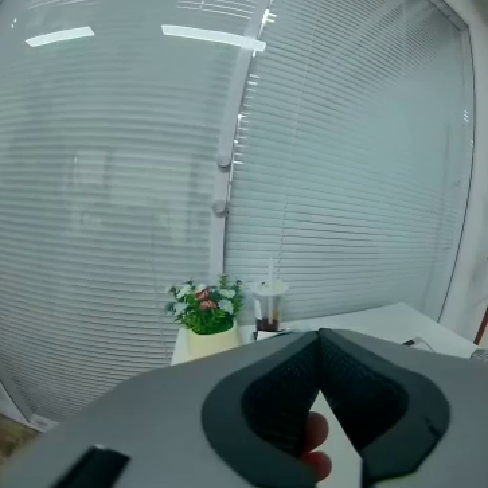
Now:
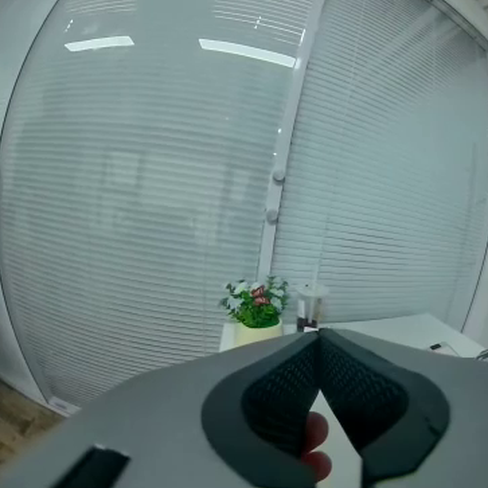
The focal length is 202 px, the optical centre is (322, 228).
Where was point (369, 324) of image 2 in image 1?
[338, 319]
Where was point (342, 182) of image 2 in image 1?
[300, 167]
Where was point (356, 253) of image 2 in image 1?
[321, 244]
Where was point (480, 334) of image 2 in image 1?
[457, 321]
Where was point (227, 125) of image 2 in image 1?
[171, 110]
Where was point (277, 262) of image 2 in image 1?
[230, 259]
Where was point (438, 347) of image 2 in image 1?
[413, 343]
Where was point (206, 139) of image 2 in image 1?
[148, 127]
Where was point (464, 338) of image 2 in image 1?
[441, 328]
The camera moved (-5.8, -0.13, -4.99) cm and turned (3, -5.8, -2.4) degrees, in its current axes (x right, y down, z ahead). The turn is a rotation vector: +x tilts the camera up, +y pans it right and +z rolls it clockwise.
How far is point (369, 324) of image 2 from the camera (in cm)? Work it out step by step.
In image 1: (338, 319)
Lens distortion: too large to triangulate
Depth by eye: about 64.6 cm
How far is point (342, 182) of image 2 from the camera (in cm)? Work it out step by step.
In image 1: (300, 167)
Lens distortion: small
With the camera's turn undone = (300, 167) rotated by (-3, 5.8, 2.4) degrees = (323, 178)
Disparity in x = 323 - 342 = -19 px
Pixels from centre = 323 - 322 = 1 px
Depth = (focal length * move right - pixels from centre * move ahead) / disparity = (202 * (-5.8) - 1 * (-4.99)) / (-19) = (-1171.6 - (-4.99)) / (-19) = -1166.61 / (-19) = 61.4 cm
